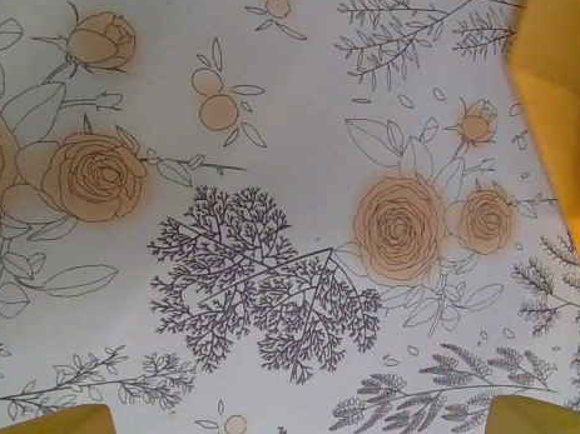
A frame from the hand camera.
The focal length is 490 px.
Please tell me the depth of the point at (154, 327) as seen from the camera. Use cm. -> 14.9 cm, roughly.
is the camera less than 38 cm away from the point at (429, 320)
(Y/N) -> Y.
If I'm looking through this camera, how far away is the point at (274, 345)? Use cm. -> Approximately 16.3 cm.
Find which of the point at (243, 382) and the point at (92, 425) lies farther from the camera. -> The point at (243, 382) is farther.
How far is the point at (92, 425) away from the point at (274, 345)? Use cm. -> It's about 8.6 cm.
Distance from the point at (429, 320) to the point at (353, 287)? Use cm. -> Around 3.6 cm, point to point.
